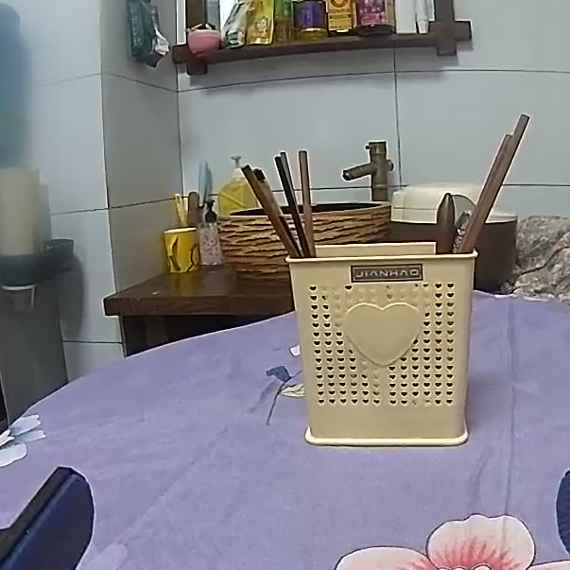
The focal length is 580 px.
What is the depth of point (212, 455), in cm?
45.4
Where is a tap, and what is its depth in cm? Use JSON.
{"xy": [378, 165], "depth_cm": 136.4}
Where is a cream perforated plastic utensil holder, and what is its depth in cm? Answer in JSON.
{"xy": [383, 315], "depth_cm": 43.0}
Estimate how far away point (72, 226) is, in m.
1.186
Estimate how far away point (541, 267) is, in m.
1.039
